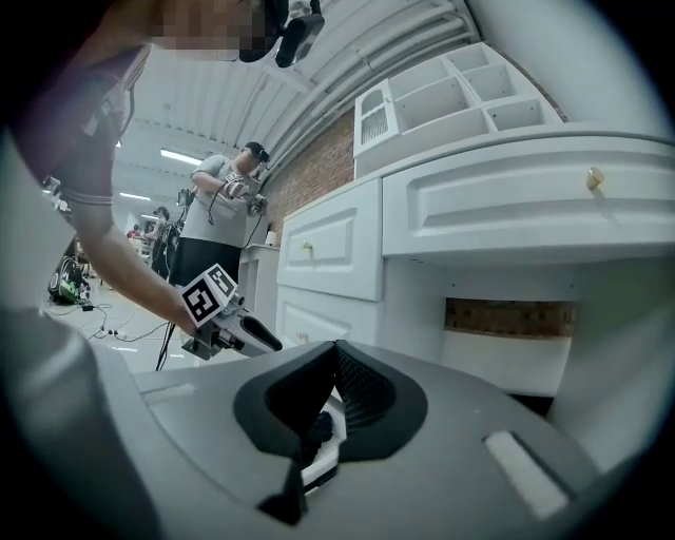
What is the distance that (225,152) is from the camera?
2.228 m

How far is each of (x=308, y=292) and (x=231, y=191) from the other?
0.930 metres

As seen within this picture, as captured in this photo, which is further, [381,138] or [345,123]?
[345,123]

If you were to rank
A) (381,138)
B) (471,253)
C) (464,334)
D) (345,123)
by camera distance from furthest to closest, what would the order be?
1. (345,123)
2. (381,138)
3. (464,334)
4. (471,253)

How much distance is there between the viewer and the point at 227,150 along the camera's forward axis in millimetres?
2241

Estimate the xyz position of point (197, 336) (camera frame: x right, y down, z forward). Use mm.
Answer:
(-240, 120, 206)

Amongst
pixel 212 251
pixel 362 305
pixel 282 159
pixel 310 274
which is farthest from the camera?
pixel 282 159

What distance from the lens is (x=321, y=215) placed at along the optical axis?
0.337 m

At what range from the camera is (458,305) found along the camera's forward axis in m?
0.545

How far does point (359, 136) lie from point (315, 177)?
99.8 centimetres

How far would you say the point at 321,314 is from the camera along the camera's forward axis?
0.318 metres

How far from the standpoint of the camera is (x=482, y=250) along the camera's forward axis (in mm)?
143

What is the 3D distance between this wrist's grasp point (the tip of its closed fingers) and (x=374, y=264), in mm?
152

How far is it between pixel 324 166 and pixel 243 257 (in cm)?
128.9

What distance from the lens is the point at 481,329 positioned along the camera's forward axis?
1.533 feet

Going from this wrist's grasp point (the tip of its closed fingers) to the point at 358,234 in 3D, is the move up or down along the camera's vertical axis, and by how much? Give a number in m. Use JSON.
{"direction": "up", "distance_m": 0.106}

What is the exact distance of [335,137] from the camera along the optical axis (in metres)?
1.522

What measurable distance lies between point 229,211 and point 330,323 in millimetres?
1105

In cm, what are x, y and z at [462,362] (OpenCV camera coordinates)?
(50.0, 38.8, 49.1)

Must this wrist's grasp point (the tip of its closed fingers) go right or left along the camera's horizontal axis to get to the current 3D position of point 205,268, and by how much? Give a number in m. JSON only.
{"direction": "left", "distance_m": 0.878}

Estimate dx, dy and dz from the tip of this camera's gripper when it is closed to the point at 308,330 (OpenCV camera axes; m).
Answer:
(-0.062, 0.093, 0.238)

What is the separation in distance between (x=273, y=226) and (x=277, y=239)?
38.8 cm

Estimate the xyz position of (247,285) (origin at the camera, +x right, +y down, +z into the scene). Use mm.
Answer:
(-765, 158, 1226)

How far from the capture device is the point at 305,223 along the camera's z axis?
0.382 m

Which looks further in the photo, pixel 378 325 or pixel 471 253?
pixel 378 325

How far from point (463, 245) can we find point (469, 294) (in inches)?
20.58

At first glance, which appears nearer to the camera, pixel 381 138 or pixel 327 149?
pixel 381 138
